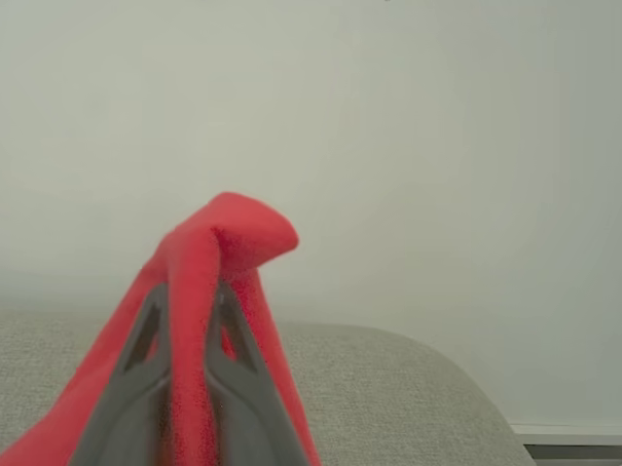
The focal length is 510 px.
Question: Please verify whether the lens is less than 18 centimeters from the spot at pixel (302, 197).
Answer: Nope

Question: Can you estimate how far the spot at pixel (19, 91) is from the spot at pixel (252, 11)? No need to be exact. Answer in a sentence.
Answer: From the spot at pixel (252, 11) to the spot at pixel (19, 91) it is 18 centimeters.

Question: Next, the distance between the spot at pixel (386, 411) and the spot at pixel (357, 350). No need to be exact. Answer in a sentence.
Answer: The Euclidean distance from the spot at pixel (386, 411) to the spot at pixel (357, 350) measures 5 centimeters.

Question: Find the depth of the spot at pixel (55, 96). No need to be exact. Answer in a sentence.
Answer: The camera is separated from the spot at pixel (55, 96) by 35 centimeters.

